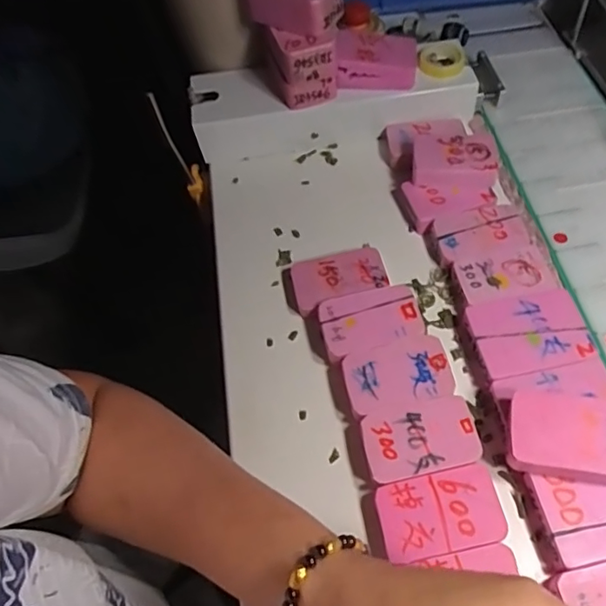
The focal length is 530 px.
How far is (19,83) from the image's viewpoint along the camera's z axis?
0.930 meters

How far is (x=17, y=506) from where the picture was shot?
10.53 inches

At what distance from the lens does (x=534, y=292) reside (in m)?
0.372

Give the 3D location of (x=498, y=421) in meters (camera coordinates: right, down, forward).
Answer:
(0.130, 0.078, 0.338)

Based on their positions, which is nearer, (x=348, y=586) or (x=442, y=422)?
(x=348, y=586)

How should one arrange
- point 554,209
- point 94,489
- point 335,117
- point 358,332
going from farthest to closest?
point 335,117 > point 554,209 > point 358,332 > point 94,489

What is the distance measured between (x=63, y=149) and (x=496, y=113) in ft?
2.685

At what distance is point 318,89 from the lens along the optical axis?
0.461 meters

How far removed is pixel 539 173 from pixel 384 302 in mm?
197

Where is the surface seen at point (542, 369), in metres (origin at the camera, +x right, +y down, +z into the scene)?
(0.160, 0.045, 0.338)

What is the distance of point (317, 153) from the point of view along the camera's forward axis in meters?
0.505

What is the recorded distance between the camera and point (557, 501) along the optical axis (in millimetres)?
293

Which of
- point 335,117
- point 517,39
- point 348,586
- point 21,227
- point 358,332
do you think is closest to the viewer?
point 348,586

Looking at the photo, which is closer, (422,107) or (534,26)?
(422,107)

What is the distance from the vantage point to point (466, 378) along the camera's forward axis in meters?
0.364

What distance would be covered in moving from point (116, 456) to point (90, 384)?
5.9cm

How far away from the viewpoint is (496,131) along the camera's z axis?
48.7cm

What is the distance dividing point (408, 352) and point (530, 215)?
17.5 cm

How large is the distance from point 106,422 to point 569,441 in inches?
10.43

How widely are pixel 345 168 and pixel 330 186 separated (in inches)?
1.08

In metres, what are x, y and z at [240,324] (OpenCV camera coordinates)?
(-0.045, 0.017, 0.410)

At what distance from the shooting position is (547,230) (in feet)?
1.368

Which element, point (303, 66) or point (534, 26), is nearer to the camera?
point (303, 66)
